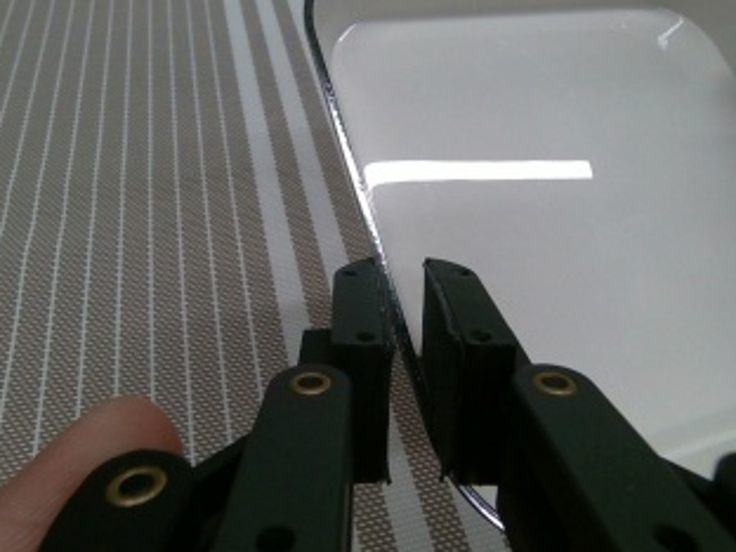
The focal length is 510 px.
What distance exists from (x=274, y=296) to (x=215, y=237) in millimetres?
43

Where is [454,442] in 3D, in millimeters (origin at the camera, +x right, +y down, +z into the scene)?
(13, 25, 77)

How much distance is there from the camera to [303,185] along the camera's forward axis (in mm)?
256

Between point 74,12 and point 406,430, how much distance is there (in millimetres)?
345

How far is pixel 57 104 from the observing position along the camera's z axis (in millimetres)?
276

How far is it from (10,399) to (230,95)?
195mm

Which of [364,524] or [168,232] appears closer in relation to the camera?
[364,524]

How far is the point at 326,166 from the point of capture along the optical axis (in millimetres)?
266

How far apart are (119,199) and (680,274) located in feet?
0.75

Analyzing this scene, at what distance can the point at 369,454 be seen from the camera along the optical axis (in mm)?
79

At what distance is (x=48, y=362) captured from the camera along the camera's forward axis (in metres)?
0.19

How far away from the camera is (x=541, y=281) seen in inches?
5.50

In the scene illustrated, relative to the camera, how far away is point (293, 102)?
11.65 inches

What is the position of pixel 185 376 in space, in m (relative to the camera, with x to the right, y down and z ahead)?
(-0.068, 0.037, 0.190)

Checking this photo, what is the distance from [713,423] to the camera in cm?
12.5

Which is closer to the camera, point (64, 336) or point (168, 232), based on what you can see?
point (64, 336)

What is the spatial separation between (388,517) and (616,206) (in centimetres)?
12.3

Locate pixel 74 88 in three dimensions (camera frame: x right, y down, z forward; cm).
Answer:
(-16.8, -10.7, 28.6)

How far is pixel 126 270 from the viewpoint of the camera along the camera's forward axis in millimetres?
215

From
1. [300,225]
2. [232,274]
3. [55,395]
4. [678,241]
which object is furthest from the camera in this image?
[300,225]

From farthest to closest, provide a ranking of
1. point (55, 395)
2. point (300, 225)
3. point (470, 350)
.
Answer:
point (300, 225), point (55, 395), point (470, 350)

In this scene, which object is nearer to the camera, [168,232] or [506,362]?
[506,362]

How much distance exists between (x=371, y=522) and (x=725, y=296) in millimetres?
126
